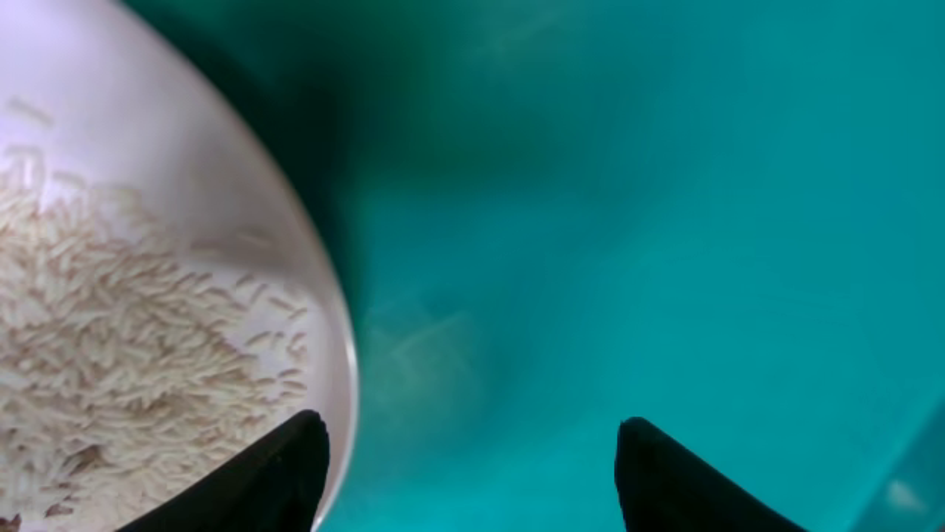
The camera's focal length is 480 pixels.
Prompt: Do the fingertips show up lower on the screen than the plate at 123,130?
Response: Yep

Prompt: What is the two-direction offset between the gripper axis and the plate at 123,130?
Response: Left 7.2 centimeters; up 5.4 centimeters

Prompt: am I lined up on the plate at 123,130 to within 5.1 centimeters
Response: Nope

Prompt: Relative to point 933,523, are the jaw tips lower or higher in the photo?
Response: Higher

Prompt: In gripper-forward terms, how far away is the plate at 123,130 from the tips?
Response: 3.0 centimeters

